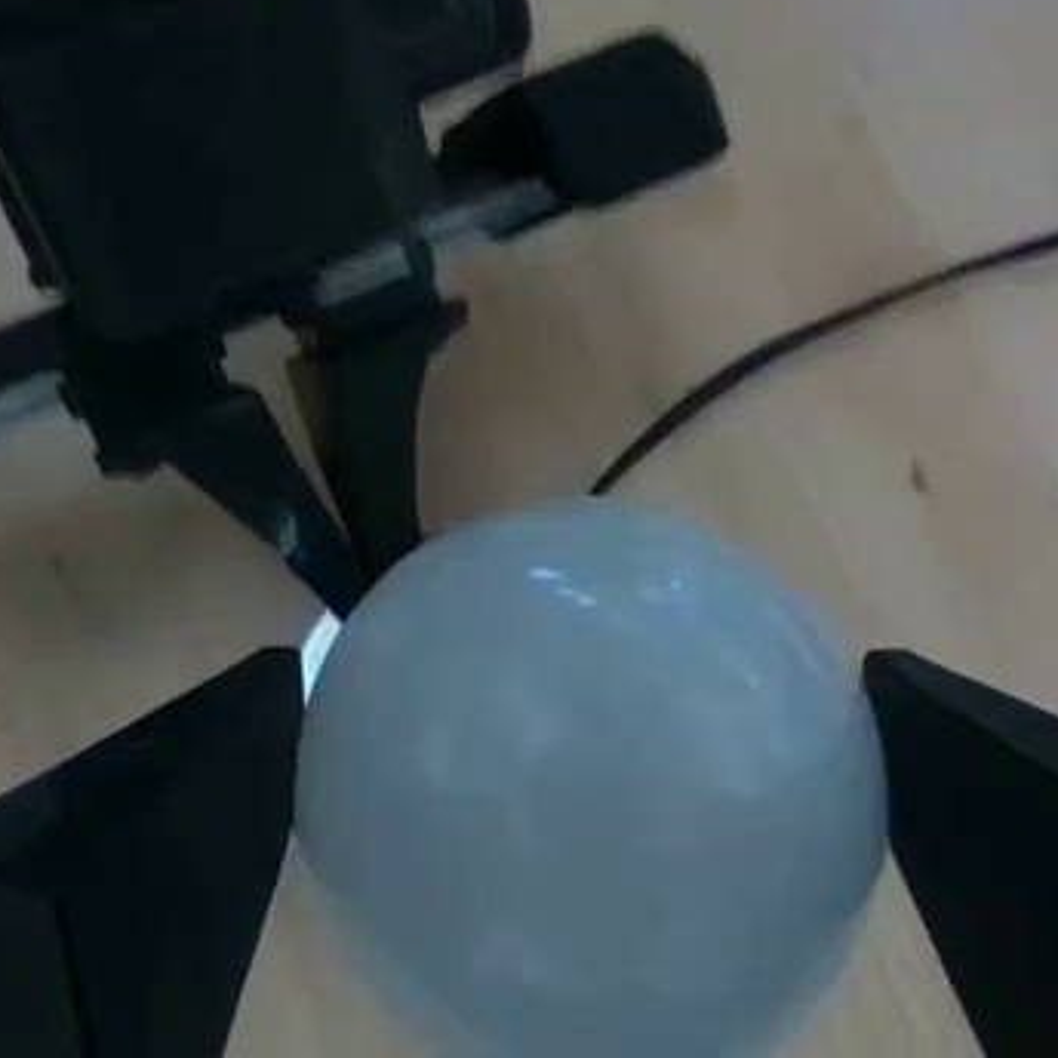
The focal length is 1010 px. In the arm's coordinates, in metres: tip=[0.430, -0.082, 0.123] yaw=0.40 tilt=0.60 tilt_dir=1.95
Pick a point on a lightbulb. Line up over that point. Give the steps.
Lightbulb: pixel (588, 758)
Spot straight below the gripper: (577, 681)
Offset right in the image ≈ -0.001 m
Offset up in the image ≈ -0.008 m
Image right, in the arm's axes = (cos(yaw), sin(yaw)) = (cos(0.40), sin(0.40)) = (0.921, 0.389)
Image up, in the arm's axes = (-sin(yaw), cos(yaw)) = (-0.389, 0.921)
Move = offset right × image right + offset up × image up = -0.001 × (0.921, 0.389) + (-0.008) × (-0.389, 0.921) = (0.002, -0.008) m
New position = tip + move = (0.430, -0.082) + (0.002, -0.008) = (0.432, -0.090) m
Distance to move = √(0.002² + (-0.008)²) = 0.008 m
Lined up before the move (within 0.02 m)? 0.008 < 0.02, so yes
